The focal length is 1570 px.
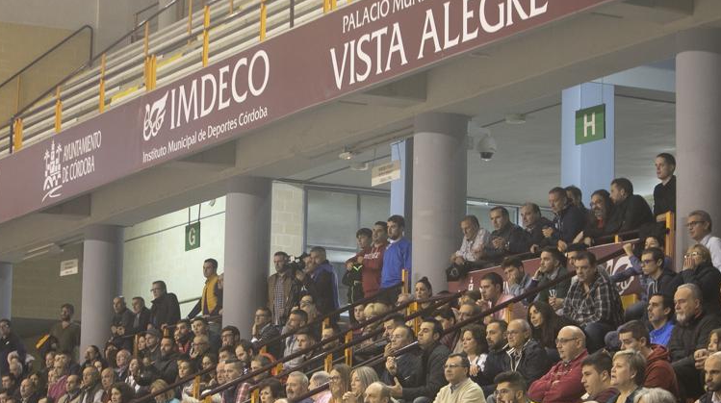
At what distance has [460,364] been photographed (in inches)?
393

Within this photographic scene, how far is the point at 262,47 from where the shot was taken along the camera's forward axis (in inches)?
613

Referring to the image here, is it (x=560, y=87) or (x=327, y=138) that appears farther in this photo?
(x=327, y=138)

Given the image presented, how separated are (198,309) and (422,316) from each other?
6.62 meters

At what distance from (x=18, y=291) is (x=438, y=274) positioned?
1614 cm

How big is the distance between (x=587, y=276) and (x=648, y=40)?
211 cm

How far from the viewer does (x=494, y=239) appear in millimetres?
13856

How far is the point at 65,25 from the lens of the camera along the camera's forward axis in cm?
2991

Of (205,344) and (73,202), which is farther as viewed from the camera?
(73,202)

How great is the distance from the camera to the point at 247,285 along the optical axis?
1774 centimetres

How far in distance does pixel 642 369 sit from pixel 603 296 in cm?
222

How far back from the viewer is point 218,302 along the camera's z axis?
18.6 m

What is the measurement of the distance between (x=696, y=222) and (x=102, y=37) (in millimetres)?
20622

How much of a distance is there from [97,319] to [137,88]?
122 inches

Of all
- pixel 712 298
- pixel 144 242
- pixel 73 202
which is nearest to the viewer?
pixel 712 298

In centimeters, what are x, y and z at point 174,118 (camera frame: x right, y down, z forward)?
(-202, -90, 1703)

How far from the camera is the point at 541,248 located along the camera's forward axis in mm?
12819

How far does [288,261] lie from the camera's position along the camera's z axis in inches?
673

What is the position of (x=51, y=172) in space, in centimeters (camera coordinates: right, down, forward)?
(-391, -37, 1982)

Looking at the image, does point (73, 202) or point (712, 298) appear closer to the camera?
point (712, 298)

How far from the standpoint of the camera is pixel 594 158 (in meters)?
18.5

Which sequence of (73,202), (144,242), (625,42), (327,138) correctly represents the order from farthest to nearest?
(144,242)
(73,202)
(327,138)
(625,42)

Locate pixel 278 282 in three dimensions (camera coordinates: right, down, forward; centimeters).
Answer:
(-89, 88, 1702)
